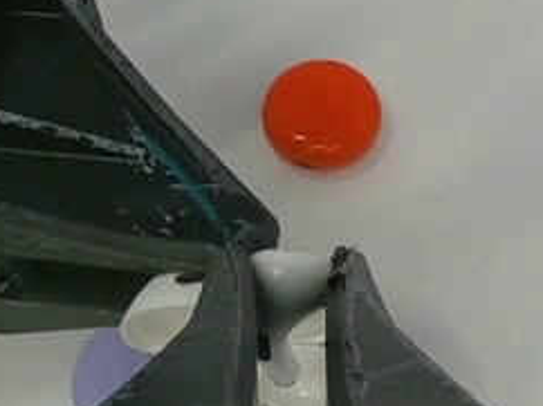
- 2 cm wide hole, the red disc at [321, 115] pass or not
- No
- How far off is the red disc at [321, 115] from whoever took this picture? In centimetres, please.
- Approximately 35.2 cm
